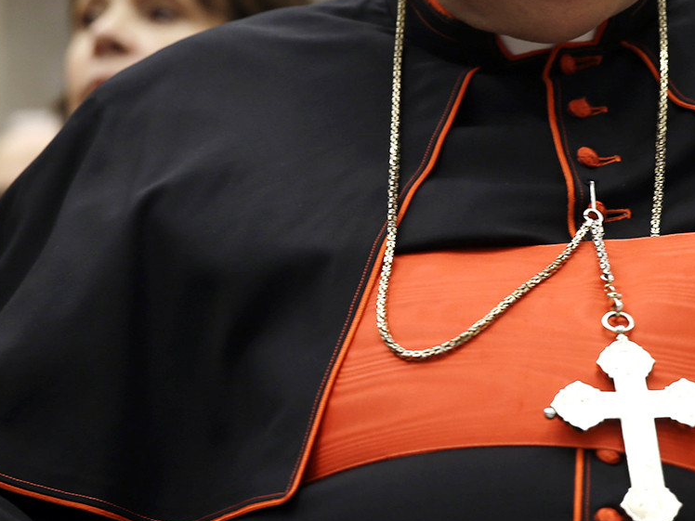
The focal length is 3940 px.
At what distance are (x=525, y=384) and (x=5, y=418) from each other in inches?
18.7

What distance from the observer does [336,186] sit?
12.7ft

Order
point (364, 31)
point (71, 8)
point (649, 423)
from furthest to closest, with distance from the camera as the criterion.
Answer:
point (71, 8)
point (364, 31)
point (649, 423)

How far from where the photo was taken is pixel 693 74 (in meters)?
3.93

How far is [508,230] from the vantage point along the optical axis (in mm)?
3707

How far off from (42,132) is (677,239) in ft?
17.2

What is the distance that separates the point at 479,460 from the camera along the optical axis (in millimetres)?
3378

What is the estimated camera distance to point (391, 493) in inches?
134

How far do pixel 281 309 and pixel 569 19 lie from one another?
0.45 m

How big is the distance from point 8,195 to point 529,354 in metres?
0.74

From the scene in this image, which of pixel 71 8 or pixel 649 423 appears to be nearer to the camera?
pixel 649 423

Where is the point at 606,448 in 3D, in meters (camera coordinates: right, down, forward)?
(0.22, 0.16, 3.32)

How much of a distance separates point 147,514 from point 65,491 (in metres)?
0.13

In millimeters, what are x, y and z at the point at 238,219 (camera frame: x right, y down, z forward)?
(-105, -39, 3796)

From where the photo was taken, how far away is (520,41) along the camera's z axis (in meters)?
4.08

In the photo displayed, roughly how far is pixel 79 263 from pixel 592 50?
0.61m

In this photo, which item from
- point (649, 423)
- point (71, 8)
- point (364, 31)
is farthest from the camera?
point (71, 8)

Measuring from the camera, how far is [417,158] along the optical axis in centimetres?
389

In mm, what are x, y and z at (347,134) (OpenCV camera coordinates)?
(-1, -128, 3987)

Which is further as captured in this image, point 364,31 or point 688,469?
point 364,31

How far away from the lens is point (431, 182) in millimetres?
3855

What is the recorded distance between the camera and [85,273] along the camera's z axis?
3.71 m
